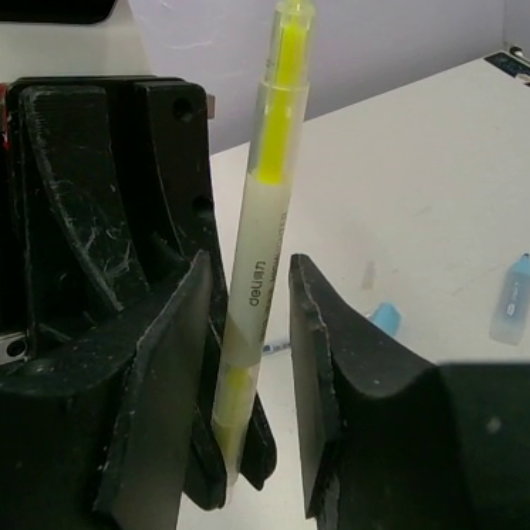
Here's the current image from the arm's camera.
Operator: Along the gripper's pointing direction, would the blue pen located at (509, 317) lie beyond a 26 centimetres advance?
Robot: no
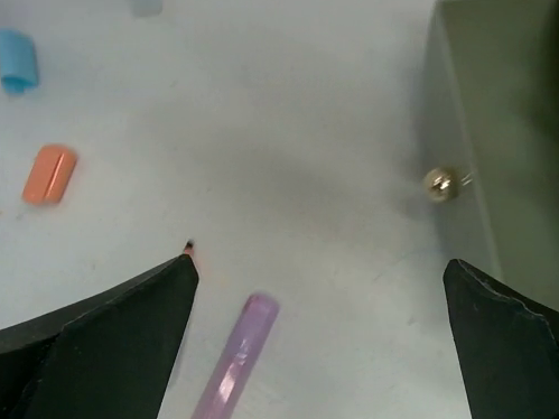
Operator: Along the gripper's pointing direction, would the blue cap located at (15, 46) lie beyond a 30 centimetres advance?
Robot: no
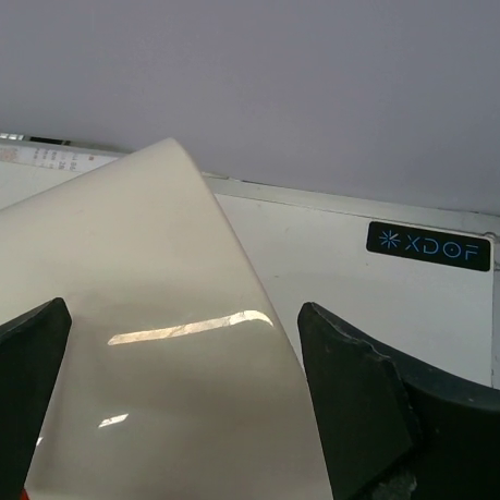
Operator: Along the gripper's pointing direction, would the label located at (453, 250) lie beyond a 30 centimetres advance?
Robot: no
